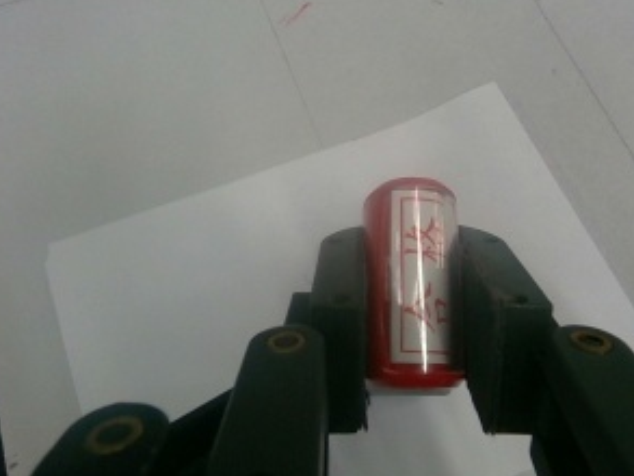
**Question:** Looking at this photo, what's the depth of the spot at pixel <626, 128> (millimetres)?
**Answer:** around 143 mm

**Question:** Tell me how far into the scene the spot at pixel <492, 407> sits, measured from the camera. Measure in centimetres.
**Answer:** around 7.3 cm

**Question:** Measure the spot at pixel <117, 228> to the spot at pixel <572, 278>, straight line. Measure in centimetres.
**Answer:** around 13.5 cm

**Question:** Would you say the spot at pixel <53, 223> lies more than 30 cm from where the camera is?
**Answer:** no

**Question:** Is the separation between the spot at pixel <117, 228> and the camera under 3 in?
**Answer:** no

